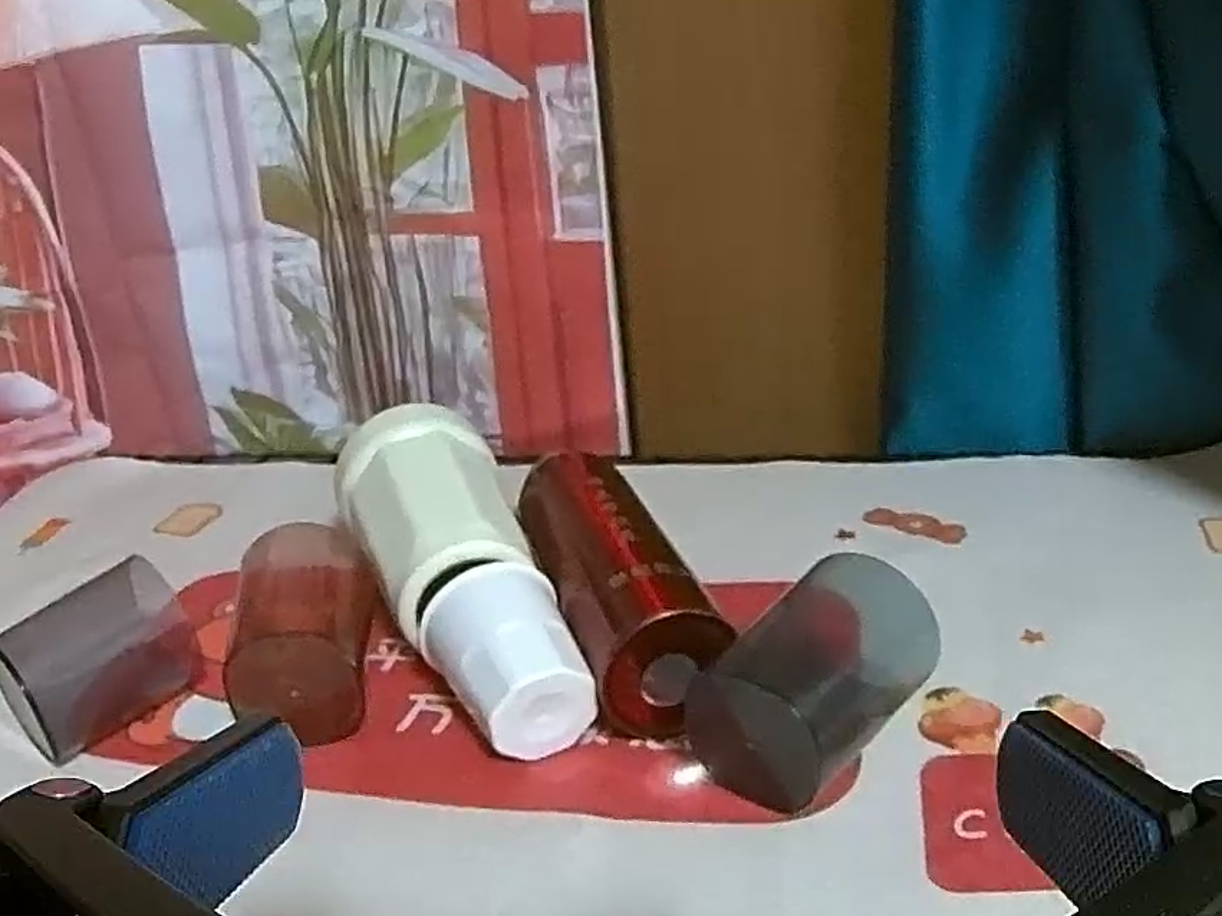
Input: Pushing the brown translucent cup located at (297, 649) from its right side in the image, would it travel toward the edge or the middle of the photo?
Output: The edge.
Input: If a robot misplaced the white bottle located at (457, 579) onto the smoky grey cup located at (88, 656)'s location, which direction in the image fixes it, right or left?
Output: Right.
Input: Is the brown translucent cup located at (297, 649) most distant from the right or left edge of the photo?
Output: Right.
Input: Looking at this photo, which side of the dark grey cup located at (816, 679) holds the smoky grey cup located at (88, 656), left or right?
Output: Left.
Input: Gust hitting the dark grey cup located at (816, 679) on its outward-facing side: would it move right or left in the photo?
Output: Left.
